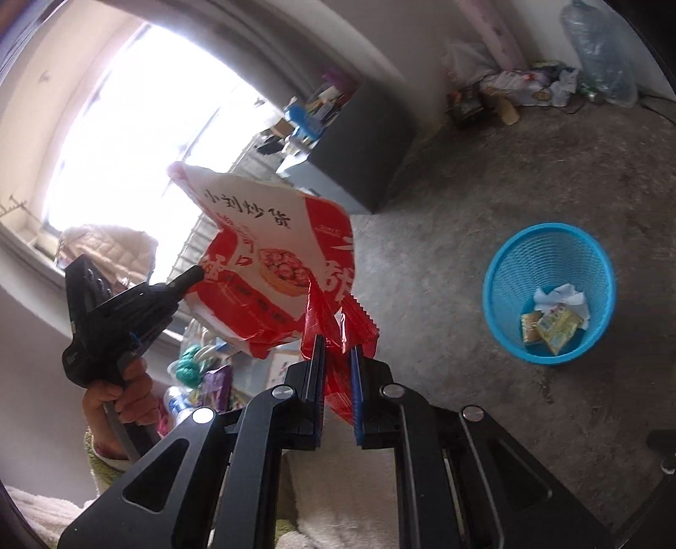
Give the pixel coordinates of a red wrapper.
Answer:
[338,333]

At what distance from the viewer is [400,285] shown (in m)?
0.876

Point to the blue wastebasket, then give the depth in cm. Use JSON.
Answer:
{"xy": [498, 296], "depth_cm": 43.0}

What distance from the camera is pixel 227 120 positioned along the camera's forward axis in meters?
1.889

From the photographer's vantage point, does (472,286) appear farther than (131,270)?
No

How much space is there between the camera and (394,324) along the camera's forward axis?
0.823 meters

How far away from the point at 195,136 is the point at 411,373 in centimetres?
242.7

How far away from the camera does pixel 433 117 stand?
1055 mm

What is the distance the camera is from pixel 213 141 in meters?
1.943

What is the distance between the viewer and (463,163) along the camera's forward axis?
86.7 cm

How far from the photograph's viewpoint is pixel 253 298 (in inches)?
9.96

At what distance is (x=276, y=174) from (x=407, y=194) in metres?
1.660

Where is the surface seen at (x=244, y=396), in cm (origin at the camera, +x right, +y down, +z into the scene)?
(-13.6, 17.5, 34.6)

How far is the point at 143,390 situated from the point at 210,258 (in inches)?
6.03

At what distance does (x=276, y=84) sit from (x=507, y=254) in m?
1.360

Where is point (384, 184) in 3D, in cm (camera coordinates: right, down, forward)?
(23.4, -45.1, 116.6)

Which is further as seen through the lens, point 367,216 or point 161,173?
point 161,173

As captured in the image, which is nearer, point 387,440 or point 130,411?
point 387,440

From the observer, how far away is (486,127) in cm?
83.2
